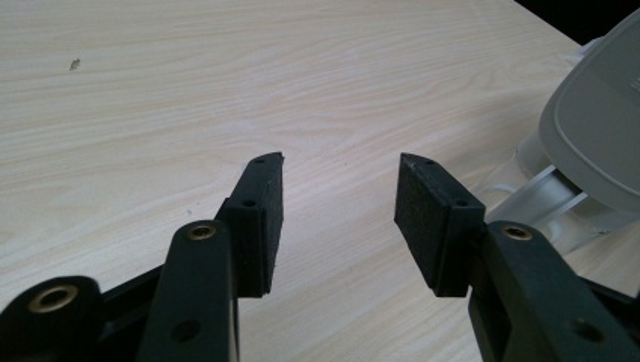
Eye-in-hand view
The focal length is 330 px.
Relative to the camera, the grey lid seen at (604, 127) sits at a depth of 14.7 cm.
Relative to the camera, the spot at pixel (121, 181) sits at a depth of 21.3 cm.
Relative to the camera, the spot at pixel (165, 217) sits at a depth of 20.5 cm.
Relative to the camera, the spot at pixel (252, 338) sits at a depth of 17.6 cm.
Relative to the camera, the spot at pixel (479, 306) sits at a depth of 7.5 cm.
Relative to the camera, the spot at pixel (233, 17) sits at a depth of 35.4 cm.
